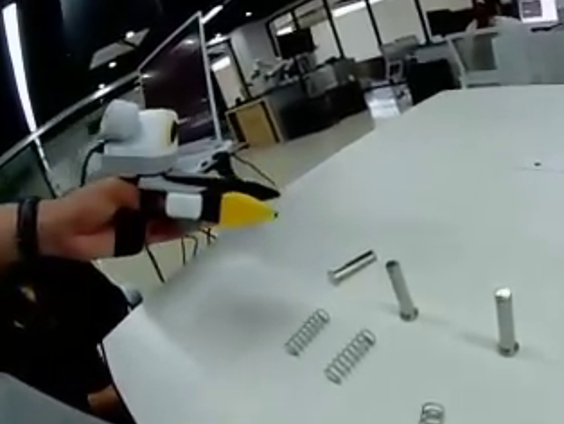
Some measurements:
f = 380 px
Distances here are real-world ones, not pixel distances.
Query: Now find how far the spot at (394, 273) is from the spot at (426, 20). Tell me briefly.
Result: About 5.885 meters, straight-line.
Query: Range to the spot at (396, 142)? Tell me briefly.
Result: 0.807 meters or so.
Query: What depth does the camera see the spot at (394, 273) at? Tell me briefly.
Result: Looks like 0.297 meters.
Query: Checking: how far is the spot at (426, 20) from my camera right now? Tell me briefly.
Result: Depth: 4.980 meters.
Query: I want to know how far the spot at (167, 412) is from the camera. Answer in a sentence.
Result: I'd estimate 0.348 meters.
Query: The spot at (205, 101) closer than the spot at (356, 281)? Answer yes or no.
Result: No
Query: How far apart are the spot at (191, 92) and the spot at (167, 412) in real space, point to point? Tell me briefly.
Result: Looks like 0.527 meters.
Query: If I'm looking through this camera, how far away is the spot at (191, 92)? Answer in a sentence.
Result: It's 0.667 meters away.
